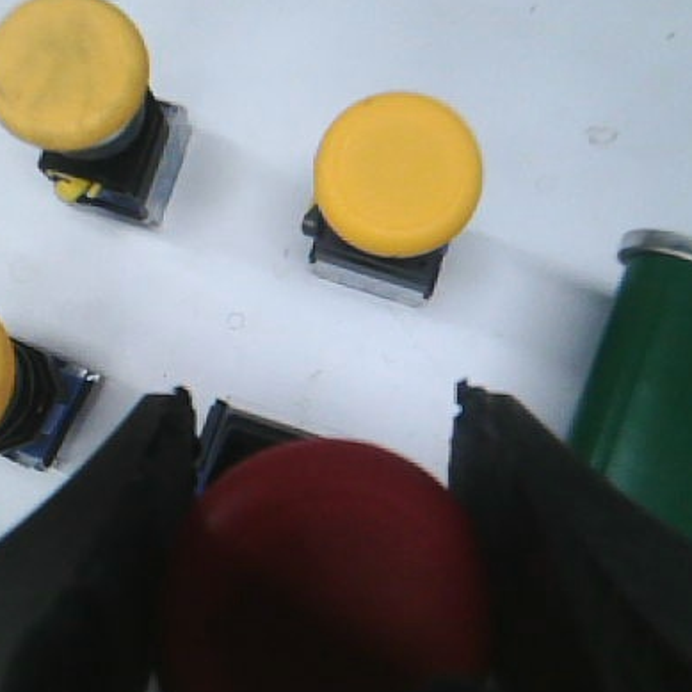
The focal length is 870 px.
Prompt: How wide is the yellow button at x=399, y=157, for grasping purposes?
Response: 3.7 cm

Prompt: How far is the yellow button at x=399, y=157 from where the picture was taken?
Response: 19.6 cm

